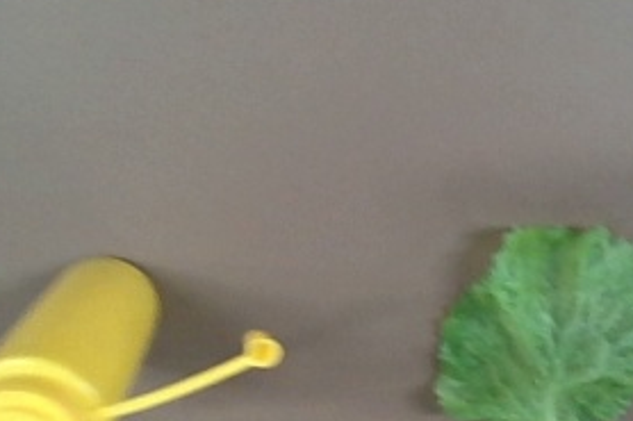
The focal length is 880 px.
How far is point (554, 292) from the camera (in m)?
0.413
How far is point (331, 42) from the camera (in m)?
0.381
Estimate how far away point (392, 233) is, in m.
0.411
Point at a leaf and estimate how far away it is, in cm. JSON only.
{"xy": [572, 326], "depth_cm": 41.6}
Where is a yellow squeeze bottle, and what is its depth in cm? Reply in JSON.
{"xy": [30, 417], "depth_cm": 26.3}
